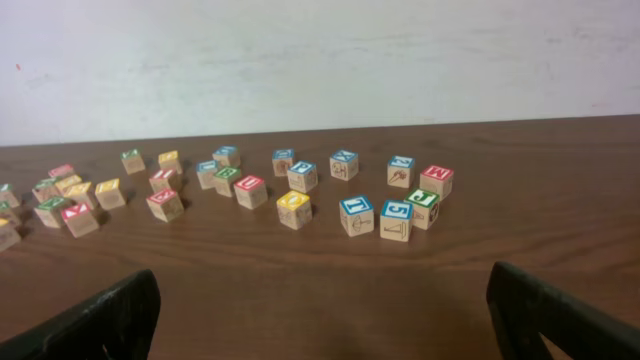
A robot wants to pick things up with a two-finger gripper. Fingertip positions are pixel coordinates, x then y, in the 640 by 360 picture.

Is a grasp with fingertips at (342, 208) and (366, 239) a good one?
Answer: Yes

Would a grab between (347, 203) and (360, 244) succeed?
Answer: Yes

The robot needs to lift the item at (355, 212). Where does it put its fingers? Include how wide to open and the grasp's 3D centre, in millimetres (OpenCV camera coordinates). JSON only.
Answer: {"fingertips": [[330, 236], [376, 206]], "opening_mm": 73, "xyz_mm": [43, 48, 368]}

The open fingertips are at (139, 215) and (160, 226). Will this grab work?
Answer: No

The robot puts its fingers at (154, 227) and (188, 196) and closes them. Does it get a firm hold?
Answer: Yes

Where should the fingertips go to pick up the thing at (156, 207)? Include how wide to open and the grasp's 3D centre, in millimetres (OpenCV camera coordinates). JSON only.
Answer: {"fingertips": [[145, 219], [189, 201]], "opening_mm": 58, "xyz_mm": [-197, 42, 428]}

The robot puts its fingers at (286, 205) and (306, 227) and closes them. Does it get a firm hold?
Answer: Yes

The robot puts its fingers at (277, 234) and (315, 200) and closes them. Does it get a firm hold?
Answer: Yes

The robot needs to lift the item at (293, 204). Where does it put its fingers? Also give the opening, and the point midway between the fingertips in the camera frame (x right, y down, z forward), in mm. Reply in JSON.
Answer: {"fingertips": [[273, 232], [318, 202]], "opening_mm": 72, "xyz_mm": [-23, 45, 386]}

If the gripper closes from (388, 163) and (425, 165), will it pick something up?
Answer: No

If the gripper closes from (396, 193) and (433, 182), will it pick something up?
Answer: No

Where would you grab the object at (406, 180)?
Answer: [[381, 176], [420, 179]]

